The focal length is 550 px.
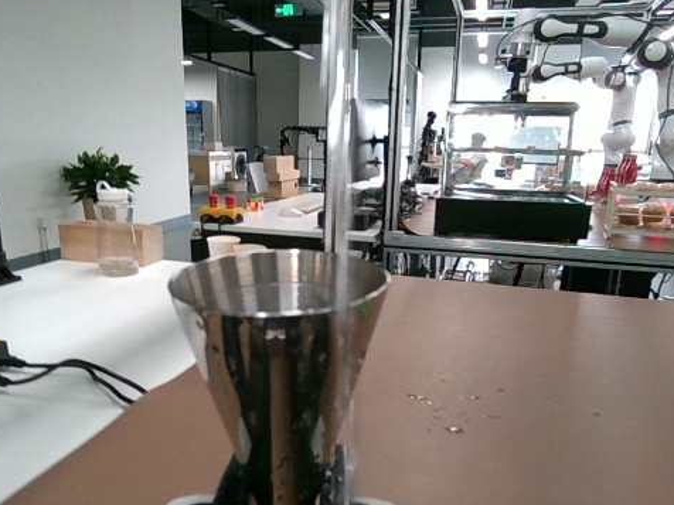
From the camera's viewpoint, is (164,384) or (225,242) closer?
(164,384)

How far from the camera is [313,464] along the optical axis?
118mm

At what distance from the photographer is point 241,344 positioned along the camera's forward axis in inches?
4.00

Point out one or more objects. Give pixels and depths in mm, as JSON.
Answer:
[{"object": "jigger", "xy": [281, 352], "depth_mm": 102}]

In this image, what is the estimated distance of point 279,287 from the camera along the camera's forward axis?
13.7 cm

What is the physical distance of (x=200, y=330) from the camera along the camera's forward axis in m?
0.105

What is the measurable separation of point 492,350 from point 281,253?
74.0 centimetres

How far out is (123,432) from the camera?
557 millimetres

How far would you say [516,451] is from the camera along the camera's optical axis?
1.795 feet

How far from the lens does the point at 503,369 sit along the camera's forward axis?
75.1cm

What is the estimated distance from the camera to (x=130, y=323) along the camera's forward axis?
36.26 inches

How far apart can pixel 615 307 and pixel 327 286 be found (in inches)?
42.30

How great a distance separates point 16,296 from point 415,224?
1.360 meters

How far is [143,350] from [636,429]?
0.653 meters

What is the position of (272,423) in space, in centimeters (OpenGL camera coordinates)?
(-1.3, -3.5, -11.1)

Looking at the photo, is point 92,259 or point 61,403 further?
point 92,259

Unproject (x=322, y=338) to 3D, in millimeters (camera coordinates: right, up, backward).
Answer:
(-3, -16, -103)

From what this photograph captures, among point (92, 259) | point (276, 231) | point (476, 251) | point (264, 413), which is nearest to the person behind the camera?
point (264, 413)
